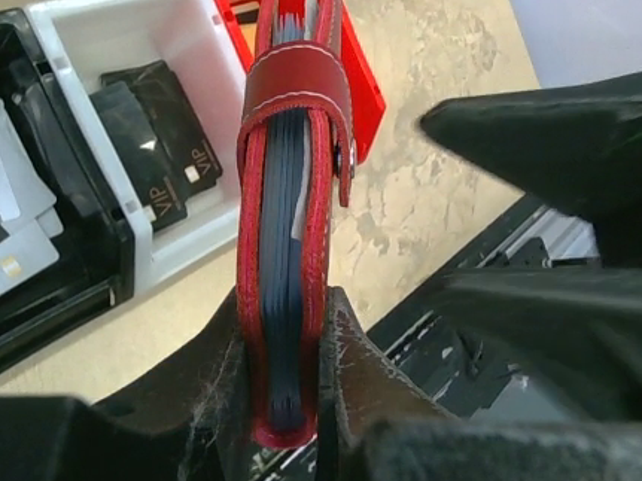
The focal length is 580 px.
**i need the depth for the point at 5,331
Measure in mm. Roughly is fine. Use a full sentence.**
The picture puts the point at 5,331 at a depth of 335 mm.

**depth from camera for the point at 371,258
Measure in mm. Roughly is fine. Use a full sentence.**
The camera is separated from the point at 371,258 by 562 mm.

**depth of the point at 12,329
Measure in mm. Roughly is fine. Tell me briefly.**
The depth of the point at 12,329 is 337 mm.

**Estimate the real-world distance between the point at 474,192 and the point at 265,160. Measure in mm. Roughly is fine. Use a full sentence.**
Between the point at 474,192 and the point at 265,160, the distance is 594 mm.

